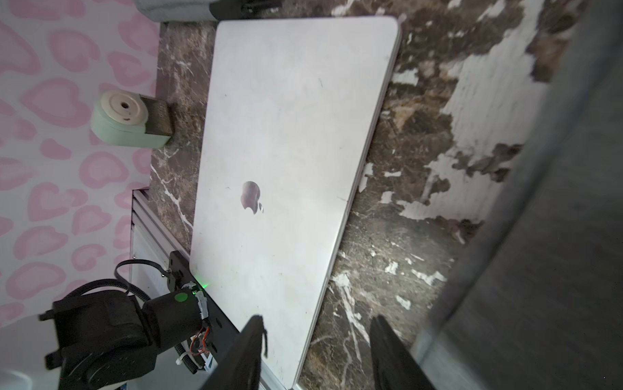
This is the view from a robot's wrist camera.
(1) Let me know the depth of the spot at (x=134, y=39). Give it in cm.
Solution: 42.2cm
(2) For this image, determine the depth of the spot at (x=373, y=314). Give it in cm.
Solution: 17.6cm
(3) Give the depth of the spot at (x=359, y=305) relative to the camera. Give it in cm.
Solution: 18.3cm
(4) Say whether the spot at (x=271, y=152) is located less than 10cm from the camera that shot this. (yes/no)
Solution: No
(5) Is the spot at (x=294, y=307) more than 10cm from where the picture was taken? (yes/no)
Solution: Yes
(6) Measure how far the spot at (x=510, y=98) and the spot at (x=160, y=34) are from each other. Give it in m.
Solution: 0.478m
